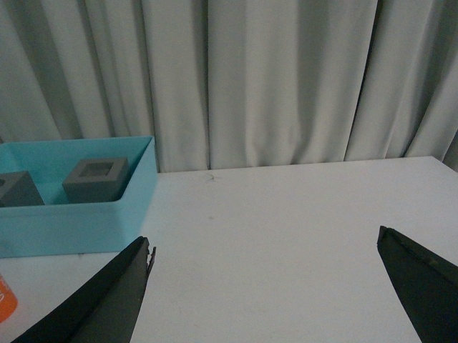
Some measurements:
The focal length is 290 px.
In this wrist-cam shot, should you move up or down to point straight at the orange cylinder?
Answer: I'd say down.
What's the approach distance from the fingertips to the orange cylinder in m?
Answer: Roughly 0.156 metres.
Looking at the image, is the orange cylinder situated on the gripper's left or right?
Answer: Left, that's it.
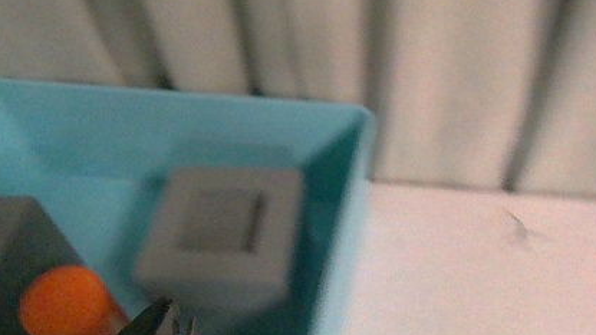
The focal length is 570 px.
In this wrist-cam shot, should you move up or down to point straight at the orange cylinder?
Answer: I'd say down.
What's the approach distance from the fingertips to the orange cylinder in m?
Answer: Roughly 0.161 metres.
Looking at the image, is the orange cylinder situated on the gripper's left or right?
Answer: Left, that's it.
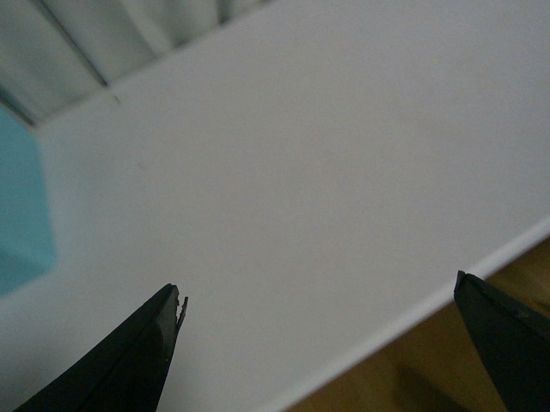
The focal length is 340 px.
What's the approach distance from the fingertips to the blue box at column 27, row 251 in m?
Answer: Roughly 0.191 metres.
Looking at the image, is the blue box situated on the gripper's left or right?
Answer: Left, that's it.
